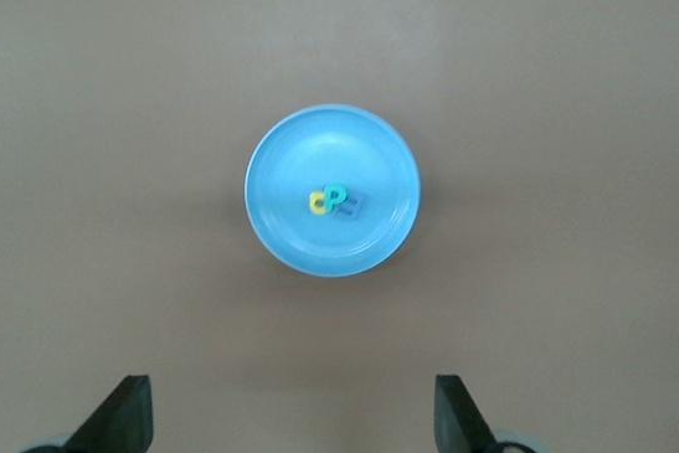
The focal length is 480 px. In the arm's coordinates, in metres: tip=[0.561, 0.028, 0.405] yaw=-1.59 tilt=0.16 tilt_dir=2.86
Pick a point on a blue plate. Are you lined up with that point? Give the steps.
Blue plate: pixel (330, 183)
Going straight down, the gripper lands at: (330, 172)
Gap right in the picture ≈ 0.000 m
Gap up in the picture ≈ -0.012 m
Picture right, in the arm's axes = (cos(yaw), sin(yaw)) = (cos(-1.59), sin(-1.59)) = (-0.019, -1.000)
Picture up, in the arm's axes = (-sin(yaw), cos(yaw)) = (1.000, -0.019)
Move = gap right × picture right + gap up × picture up = 0.000 × (-0.019, -1.000) + (-0.012) × (1.000, -0.019) = (-0.012, 0.000) m
New position = tip + move = (0.561, 0.028) + (-0.012, 0.000) = (0.549, 0.028) m
Length of the move = √((-0.012)² + 0.000²) = 0.012 m
Lined up (within 0.02 m)? 0.012 < 0.02, so yes
